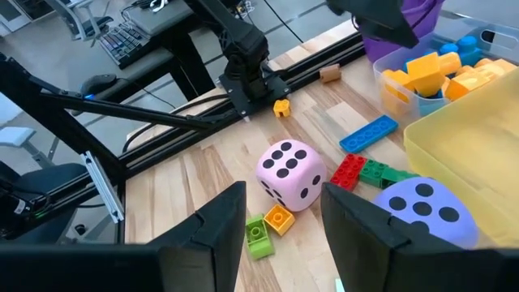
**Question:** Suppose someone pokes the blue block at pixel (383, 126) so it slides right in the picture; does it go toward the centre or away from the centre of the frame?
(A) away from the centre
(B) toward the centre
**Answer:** (A) away from the centre

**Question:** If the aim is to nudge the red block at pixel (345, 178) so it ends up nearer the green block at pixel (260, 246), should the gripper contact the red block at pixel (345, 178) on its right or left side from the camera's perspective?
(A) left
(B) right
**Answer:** (B) right

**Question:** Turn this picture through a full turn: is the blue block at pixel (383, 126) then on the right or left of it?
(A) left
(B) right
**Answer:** (B) right

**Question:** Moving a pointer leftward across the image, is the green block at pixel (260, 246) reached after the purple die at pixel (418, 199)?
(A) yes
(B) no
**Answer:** (A) yes

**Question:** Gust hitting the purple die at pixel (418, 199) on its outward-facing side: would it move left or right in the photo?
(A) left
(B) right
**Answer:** (A) left

